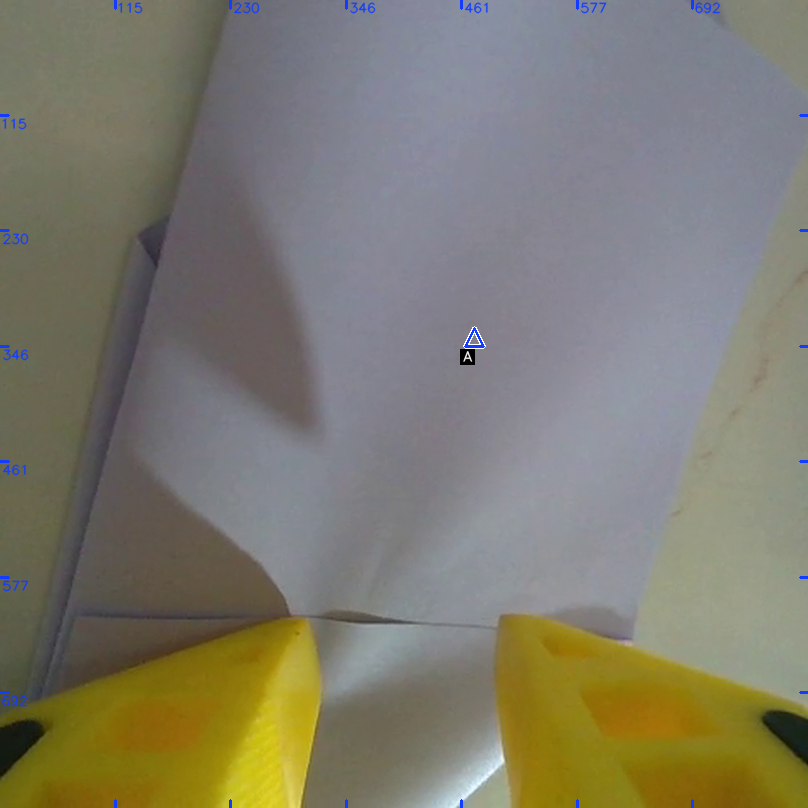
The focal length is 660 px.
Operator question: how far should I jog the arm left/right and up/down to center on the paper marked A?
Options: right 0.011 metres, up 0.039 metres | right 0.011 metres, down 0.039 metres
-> right 0.011 metres, up 0.039 metres
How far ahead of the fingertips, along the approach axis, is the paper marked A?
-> 0.021 metres
